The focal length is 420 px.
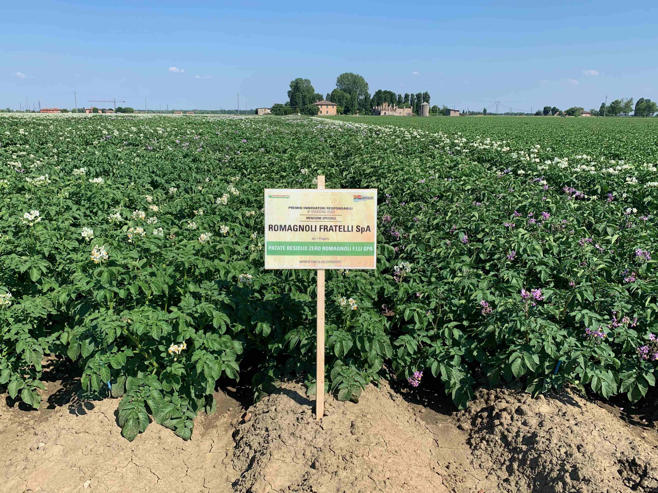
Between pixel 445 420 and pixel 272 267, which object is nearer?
pixel 272 267

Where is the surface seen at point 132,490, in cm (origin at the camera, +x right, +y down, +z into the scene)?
(-123, 152, 264)

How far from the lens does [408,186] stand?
740cm

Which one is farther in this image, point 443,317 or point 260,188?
point 260,188

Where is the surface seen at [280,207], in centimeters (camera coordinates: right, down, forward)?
(-31, -25, 275)

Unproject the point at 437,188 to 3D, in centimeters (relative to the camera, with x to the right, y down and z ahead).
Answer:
(180, -97, 706)

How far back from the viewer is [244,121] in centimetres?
3281

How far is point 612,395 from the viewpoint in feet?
11.5

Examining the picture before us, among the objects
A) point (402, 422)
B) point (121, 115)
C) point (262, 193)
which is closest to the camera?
point (402, 422)

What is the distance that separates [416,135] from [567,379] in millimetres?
16598

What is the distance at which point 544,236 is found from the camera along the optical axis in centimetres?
454

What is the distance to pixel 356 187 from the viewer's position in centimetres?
906

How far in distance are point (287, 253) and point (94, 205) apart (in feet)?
14.7

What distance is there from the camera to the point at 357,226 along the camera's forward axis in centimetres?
279

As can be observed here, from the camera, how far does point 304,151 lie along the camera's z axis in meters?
13.1

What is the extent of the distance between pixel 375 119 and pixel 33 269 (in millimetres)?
57515

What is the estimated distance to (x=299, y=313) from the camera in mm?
3374

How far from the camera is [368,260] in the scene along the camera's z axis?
2.81m

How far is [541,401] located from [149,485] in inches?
108

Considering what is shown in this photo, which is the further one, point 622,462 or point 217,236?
point 217,236

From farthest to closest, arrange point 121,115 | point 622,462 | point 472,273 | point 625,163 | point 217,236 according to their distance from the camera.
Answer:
1. point 121,115
2. point 625,163
3. point 217,236
4. point 472,273
5. point 622,462

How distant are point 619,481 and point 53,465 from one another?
344cm

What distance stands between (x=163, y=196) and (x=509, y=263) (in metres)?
4.98
